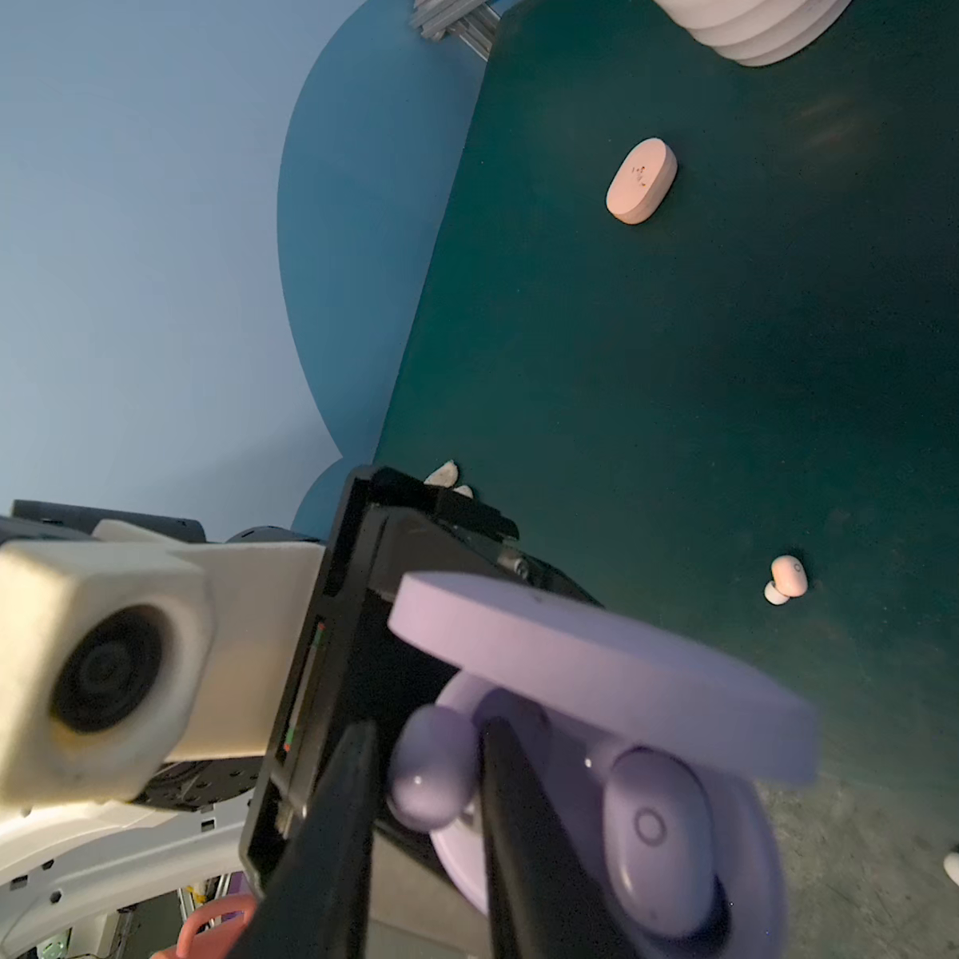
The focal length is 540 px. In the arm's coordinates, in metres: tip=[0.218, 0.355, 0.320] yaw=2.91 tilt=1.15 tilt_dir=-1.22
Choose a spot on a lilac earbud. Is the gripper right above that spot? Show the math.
Lilac earbud: pixel (433, 764)
Going straight down, the gripper lands at: (420, 744)
Gap right in the image ≈ 0.008 m
Gap up in the image ≈ -0.001 m
Image right, in the arm's axes = (cos(yaw), sin(yaw)) = (cos(2.91), sin(2.91)) = (-0.973, 0.230)
Image up, in the arm's axes = (-sin(yaw), cos(yaw)) = (-0.230, -0.973)
Move = gap right * image right + gap up * image up = 0.008 * (-0.973, 0.230) + (-0.001) * (-0.230, -0.973) = (-0.008, 0.003) m
Target = tip + move = (0.218, 0.355) + (-0.008, 0.003) = (0.210, 0.358) m
Length of the move = sqrt((-0.008)^2 + 0.003^2) = 0.009 m
Lined up (within 0.02 m)? 0.009 < 0.02, so yes
